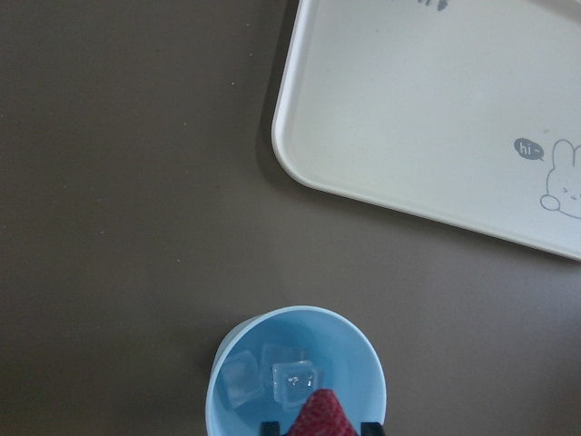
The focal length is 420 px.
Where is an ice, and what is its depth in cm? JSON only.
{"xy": [242, 383], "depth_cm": 24.1}
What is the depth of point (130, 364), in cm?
23.2
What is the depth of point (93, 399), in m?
0.224
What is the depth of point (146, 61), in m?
0.259
